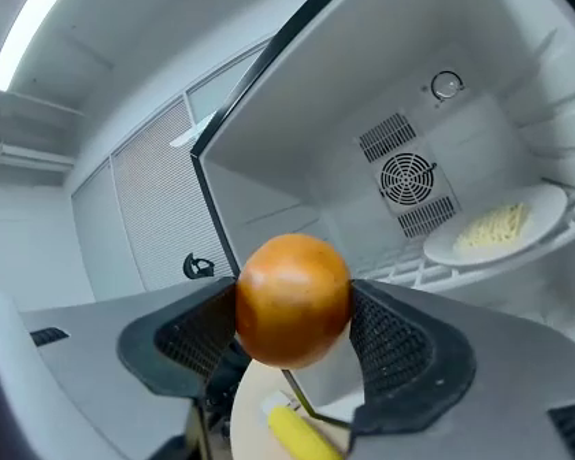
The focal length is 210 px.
Query: Give a pixel on the orange, and its distance along the optical axis in m.
Result: (292,299), 0.09 m
Query: Could you check which is nearer to the camera, point (177,74) or point (448,143)?
Result: Point (448,143).
Query: What's the camera depth reading for point (141,267)? A rough figure will do.
Result: Roughly 1.69 m.
